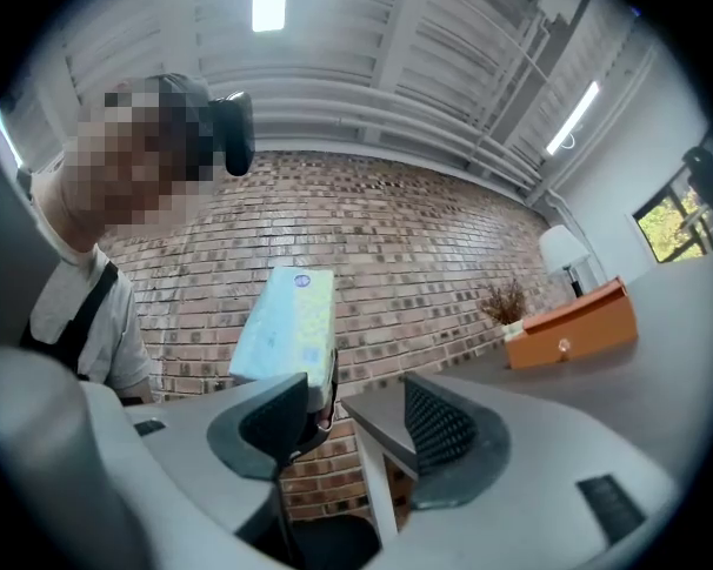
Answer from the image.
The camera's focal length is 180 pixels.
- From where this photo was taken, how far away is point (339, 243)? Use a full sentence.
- The range from the camera to point (339, 243) is 0.817 m.
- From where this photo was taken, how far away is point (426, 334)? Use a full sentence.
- The range from the camera to point (426, 334) is 0.707 m.
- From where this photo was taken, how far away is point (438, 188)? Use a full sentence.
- The range from the camera to point (438, 188) is 1.333 m.
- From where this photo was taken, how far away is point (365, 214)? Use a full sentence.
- The range from the camera to point (365, 214) is 0.952 m.
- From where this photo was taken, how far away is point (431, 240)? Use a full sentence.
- The range from the camera to point (431, 240) is 0.981 m.
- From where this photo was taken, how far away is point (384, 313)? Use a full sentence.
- The range from the camera to point (384, 313) is 0.707 m.
